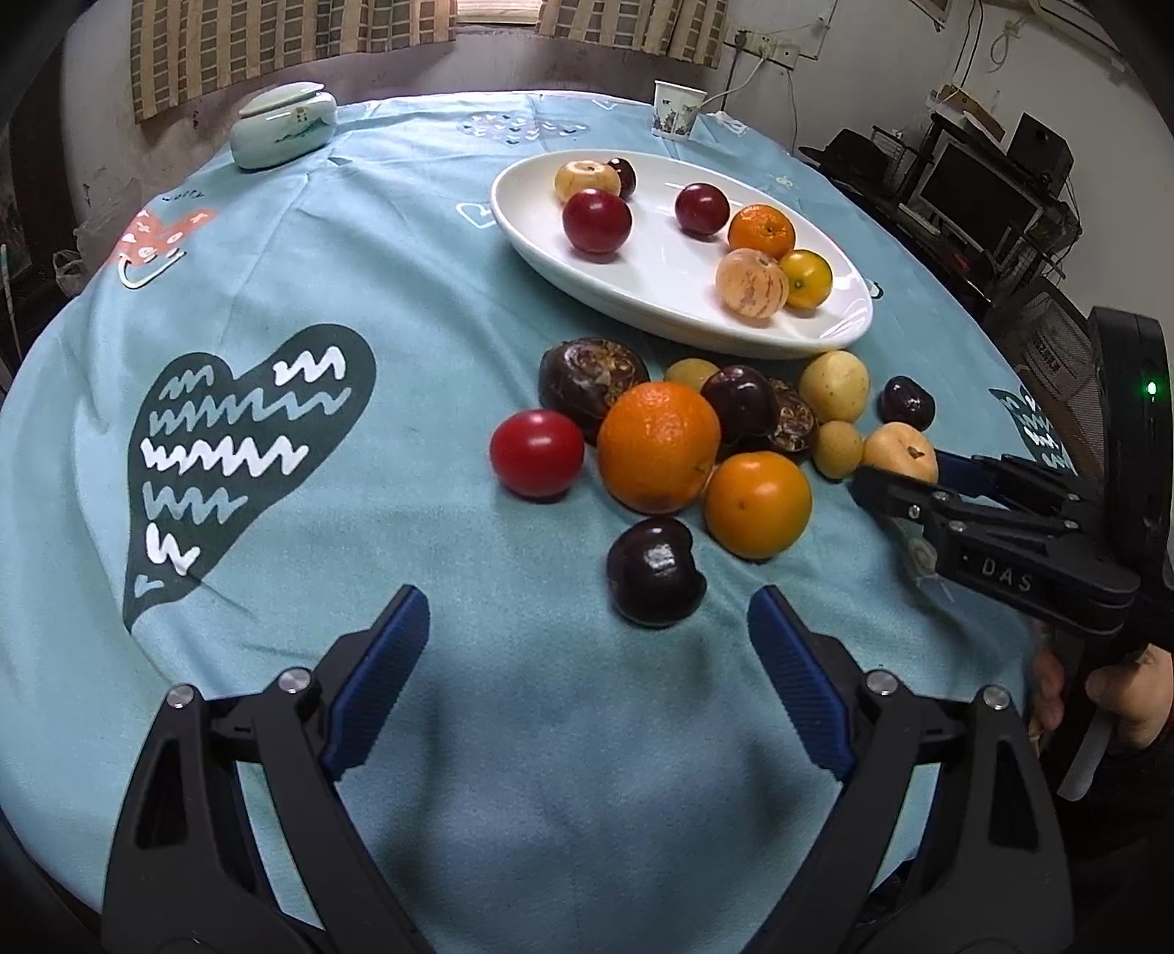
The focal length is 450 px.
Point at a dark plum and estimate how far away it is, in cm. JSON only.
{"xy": [654, 573], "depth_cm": 12.9}
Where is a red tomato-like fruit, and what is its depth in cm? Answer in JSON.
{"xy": [538, 453], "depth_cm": 14.5}
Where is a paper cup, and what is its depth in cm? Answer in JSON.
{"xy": [677, 111], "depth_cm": 45.4}
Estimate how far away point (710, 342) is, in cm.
19.2
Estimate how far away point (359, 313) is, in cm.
20.0
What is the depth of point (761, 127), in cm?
101.6
